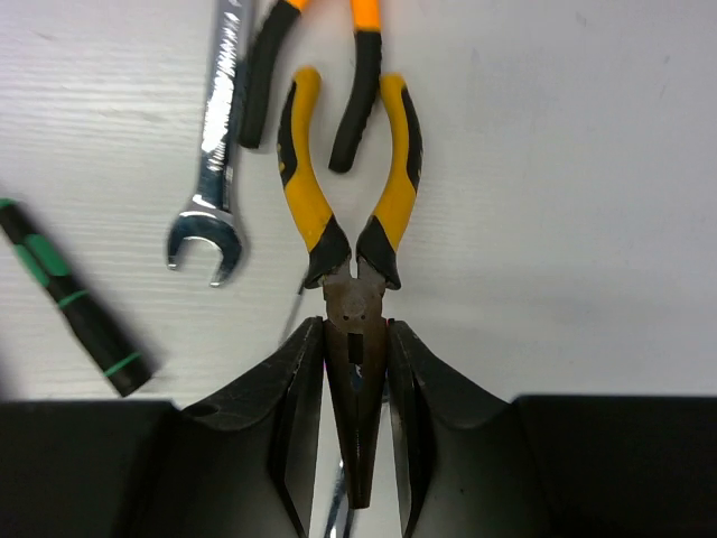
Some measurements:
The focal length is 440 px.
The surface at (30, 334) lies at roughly 7.8 inches from the camera.
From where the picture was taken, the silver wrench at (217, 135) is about 7.7 inches away.
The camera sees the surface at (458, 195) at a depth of 8.3 inches.
